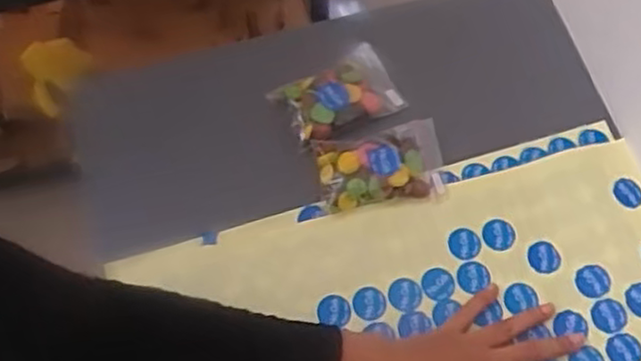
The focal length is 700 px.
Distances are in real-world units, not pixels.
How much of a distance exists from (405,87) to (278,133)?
0.158 meters

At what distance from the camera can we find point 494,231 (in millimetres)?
621

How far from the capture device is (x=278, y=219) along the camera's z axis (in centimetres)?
62.6

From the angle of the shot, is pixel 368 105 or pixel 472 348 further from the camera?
pixel 368 105

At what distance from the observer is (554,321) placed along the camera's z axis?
1.928 ft

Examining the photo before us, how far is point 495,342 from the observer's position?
0.568 meters

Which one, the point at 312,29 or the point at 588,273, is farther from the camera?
the point at 312,29

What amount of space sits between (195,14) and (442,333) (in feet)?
3.445

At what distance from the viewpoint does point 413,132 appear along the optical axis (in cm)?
64.8

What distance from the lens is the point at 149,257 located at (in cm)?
61.4

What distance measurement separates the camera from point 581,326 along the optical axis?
1.927ft

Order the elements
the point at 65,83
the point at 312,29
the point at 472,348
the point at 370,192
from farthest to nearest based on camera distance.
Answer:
the point at 65,83 > the point at 312,29 > the point at 370,192 > the point at 472,348

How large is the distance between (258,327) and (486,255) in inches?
8.61

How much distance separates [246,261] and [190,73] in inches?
9.18

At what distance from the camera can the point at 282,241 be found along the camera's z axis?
2.032ft

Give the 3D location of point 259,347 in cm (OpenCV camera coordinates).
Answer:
(-4.4, 11.9, 49.8)

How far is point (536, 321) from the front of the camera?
0.585m

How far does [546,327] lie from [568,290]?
0.039 meters

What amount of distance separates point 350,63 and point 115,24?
888 mm

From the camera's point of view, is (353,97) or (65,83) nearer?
(353,97)

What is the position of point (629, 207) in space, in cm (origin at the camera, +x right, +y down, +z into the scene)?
(27.8, 2.4, 62.8)

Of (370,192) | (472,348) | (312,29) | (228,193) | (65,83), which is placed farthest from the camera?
(65,83)

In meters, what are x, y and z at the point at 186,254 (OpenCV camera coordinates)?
(-0.118, 0.065, 0.614)
